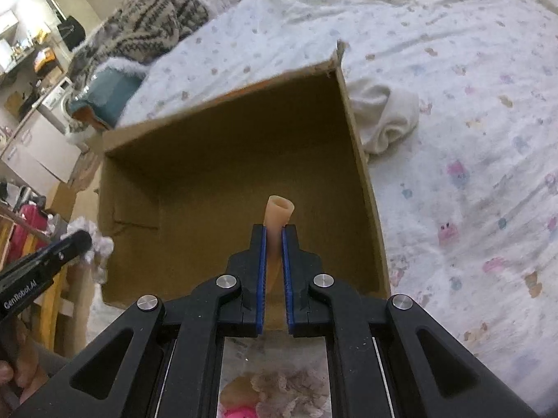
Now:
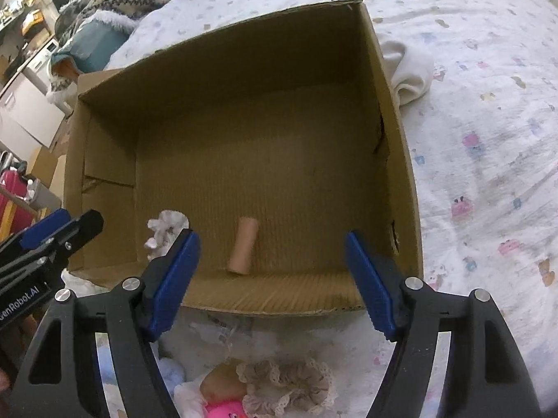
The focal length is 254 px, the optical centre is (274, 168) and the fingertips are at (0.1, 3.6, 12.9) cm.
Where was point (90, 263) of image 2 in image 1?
[121, 294]
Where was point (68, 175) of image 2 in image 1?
[100, 221]
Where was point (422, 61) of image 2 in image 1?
[406, 100]
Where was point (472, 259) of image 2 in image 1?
[457, 278]
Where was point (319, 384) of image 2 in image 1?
[319, 390]
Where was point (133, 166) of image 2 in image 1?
[156, 211]
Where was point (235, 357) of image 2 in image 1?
[250, 371]
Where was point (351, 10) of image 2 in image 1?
[330, 78]
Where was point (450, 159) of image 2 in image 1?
[436, 189]
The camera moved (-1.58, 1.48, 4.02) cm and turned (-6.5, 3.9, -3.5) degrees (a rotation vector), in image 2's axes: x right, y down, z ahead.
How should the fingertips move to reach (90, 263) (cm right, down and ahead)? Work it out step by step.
Same point in image 1: (121, 294)
Lens distortion: too large to triangulate
Depth ≈ 19.5 cm
Right of the camera ≈ -18.8 cm
Down from the camera ≈ 9.7 cm
Offset = (right, down, depth) - fingertips = (-18.8, 9.7, 19.5) - (0.1, 3.6, 12.9) = (-18.9, 6.1, 6.6) cm
Between the fingers? no
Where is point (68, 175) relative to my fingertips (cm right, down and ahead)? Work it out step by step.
Same point in image 1: (100, 221)
Lens distortion: too large to triangulate
Depth ≈ 18.9 cm
Right of the camera ≈ -20.4 cm
Down from the camera ≈ 0.7 cm
Offset = (right, down, depth) - fingertips = (-20.4, 0.7, 18.9) - (0.1, 3.6, 12.9) = (-20.5, -2.9, 6.0) cm
Between the fingers? no
